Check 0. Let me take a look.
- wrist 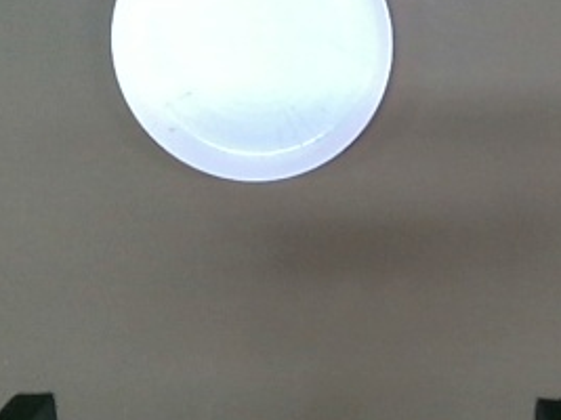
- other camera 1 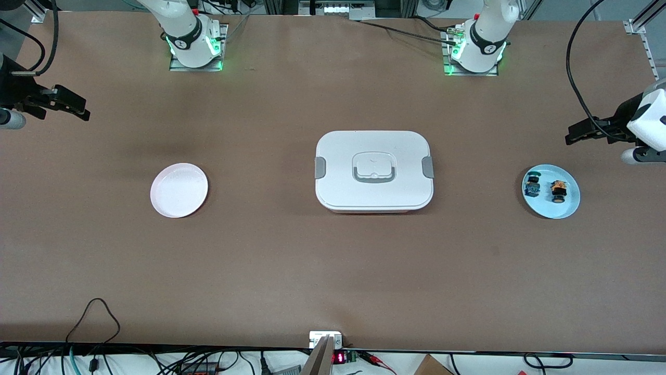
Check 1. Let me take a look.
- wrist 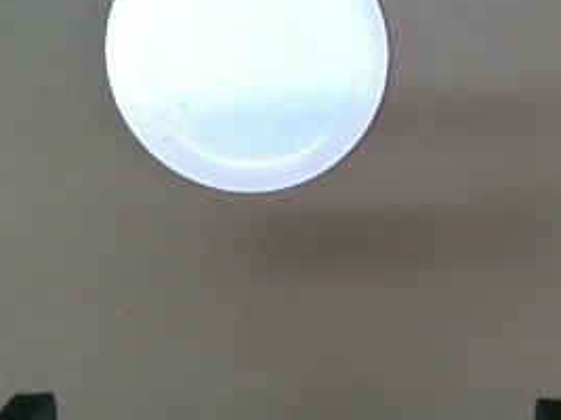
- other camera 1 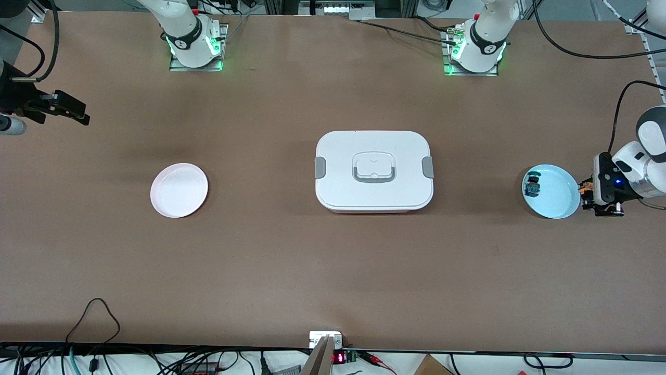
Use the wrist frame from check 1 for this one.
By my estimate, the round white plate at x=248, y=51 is 54.3cm from the camera.
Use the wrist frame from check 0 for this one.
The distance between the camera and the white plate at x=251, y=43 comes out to 54.5cm.
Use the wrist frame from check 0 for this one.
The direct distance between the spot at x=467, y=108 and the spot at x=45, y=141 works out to 29.5cm.
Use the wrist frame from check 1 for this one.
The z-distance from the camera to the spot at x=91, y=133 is 57.4cm.
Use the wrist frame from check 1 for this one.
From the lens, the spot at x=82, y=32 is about 55.3cm away.
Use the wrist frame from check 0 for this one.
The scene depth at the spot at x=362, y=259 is 58.7cm.
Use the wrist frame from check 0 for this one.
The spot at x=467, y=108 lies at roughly 54.7cm from the camera.
